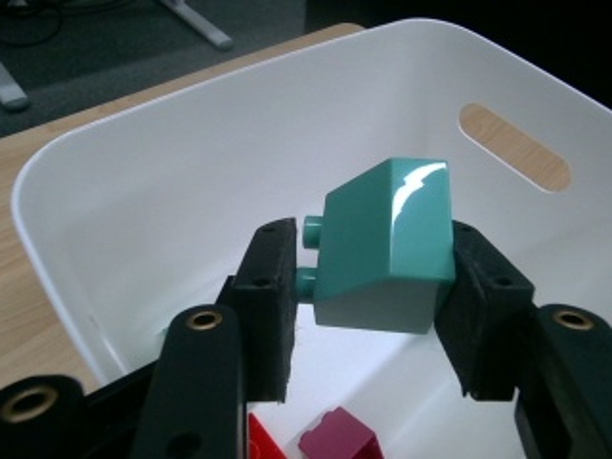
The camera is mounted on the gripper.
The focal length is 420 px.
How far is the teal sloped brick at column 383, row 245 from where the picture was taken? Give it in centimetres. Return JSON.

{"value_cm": 8.9}

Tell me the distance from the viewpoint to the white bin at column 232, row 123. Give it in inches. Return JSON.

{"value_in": 8.3}

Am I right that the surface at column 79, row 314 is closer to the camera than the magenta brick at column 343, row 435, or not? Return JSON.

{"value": true}

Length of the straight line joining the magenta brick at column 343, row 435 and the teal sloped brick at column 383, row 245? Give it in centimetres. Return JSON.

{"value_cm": 16.1}

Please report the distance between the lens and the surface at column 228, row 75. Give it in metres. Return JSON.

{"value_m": 0.190}

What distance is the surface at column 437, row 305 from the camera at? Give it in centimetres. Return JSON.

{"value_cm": 9.2}

